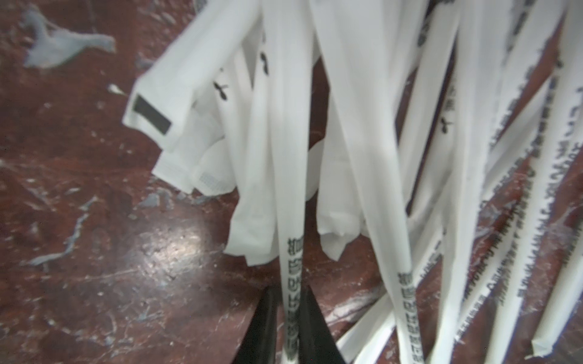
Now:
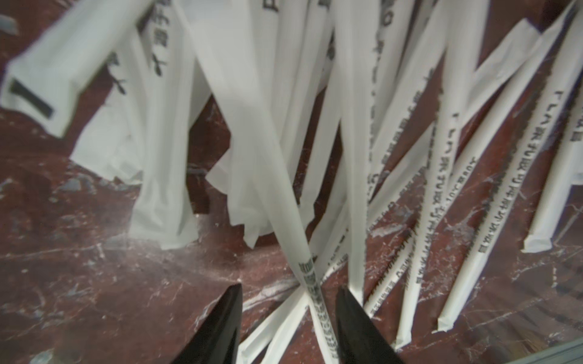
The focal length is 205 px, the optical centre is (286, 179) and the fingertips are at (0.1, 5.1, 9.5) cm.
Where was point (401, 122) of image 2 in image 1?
[510, 103]
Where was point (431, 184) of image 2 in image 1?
[543, 175]
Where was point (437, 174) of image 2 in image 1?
[553, 162]
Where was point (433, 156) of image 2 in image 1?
[545, 142]
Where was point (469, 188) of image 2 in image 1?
[567, 181]
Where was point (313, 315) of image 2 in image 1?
[400, 338]
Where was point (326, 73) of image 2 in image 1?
[417, 57]
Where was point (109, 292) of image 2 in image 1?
[178, 315]
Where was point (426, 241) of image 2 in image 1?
[533, 244]
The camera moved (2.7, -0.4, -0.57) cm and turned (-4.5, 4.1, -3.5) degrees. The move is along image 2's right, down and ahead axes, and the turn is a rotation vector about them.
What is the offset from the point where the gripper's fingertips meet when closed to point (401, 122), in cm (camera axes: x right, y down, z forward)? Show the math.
In image 1: (510, 103)
Lens distortion: small
Corrected for the turn = (510, 103) rotated by (4.5, -4.1, 3.5) degrees = (490, 103)
Parallax in x = 490 − 401 = 89 px
Pixels from centre = 490 − 286 = 204 px
Depth = (focal length × move right − pixels from centre × move ahead) / parallax = (205 × 2.7 − 204 × (-0.57)) / 89 = (553.5 − (-116.28)) / 89 = 669.78 / 89 = 7.5 cm
Right of the camera = (x − centre x) × depth / focal length = (401 − 286) × 7.5 / 205 = 4.2 cm
Down from the camera = (y − centre y) × depth / focal length = (122 − 179) × 7.5 / 205 = -2.1 cm
From the fingertips = (right, down, depth) − fingertips = (4.2, -2.1, 7.5) − (0.1, 5.1, 9.5) = (4.1, -7.2, -2.0) cm
Between the fingers? no
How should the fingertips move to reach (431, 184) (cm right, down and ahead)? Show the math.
In image 1: (543, 175)
Lens distortion: small
Corrected for the turn = (543, 175) rotated by (4.5, -4.1, 3.5) degrees = (509, 174)
Parallax in x = 509 − 431 = 78 px
Pixels from centre = 509 − 286 = 223 px
Depth = (focal length × move right − pixels from centre × move ahead) / parallax = (205 × 2.7 − 223 × (-0.57)) / 78 = (553.5 − (-127.11)) / 78 = 680.61 / 78 = 8.7 cm
Right of the camera = (x − centre x) × depth / focal length = (431 − 286) × 8.7 / 205 = 6.2 cm
Down from the camera = (y − centre y) × depth / focal length = (184 − 179) × 8.7 / 205 = 0.2 cm
From the fingertips = (right, down, depth) − fingertips = (6.2, 0.2, 8.7) − (0.1, 5.1, 9.5) = (6.1, -4.9, -0.8) cm
Between the fingers? no
